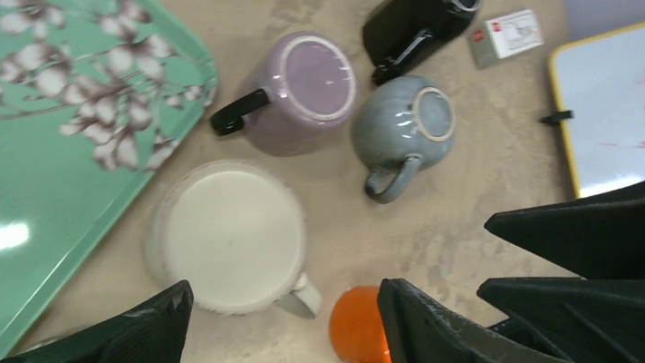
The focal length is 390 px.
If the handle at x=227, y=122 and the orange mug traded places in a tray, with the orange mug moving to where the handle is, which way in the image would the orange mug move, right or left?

left

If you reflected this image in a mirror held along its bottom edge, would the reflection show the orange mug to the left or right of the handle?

right

